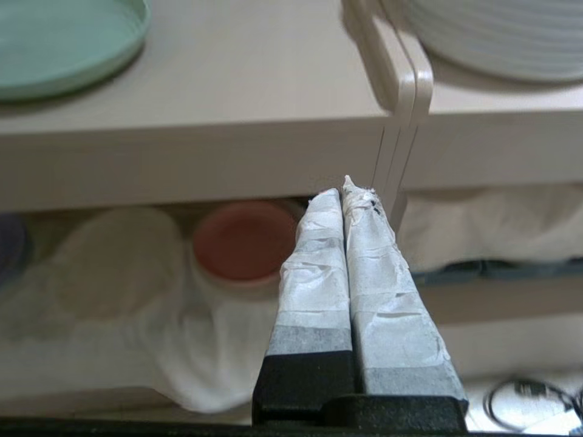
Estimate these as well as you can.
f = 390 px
(1) how far away is the surface at column 12, row 112 from the camera in this shot
[cm]
Solution: The surface at column 12, row 112 has a depth from the camera of 30.6 cm.
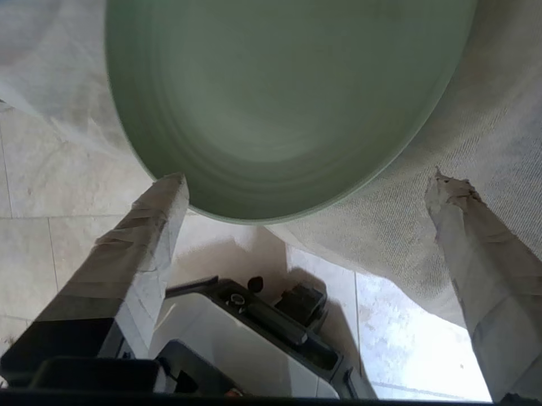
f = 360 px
(2) how far away is the surface at column 51, row 163 from the camera in this shot
[cm]
Solution: The surface at column 51, row 163 has a depth from the camera of 105.3 cm.
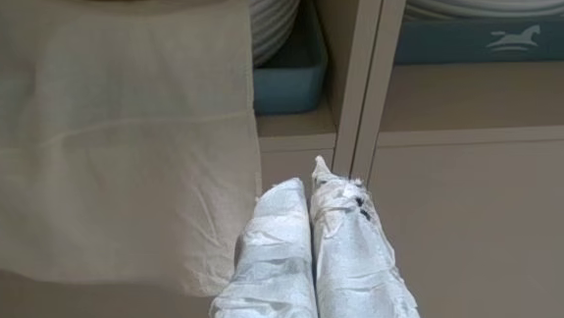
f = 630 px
(3) how far away is the surface at column 123, row 312 from the camera in this shot
[cm]
Solution: The surface at column 123, row 312 has a depth from the camera of 60.3 cm.
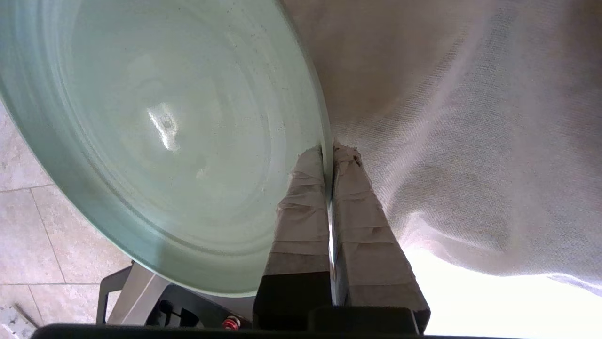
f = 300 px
(4) how far away is the surface at column 424, row 218 from the camera in this shot
[cm]
Solution: The surface at column 424, row 218 has a depth from the camera of 14.6 cm.
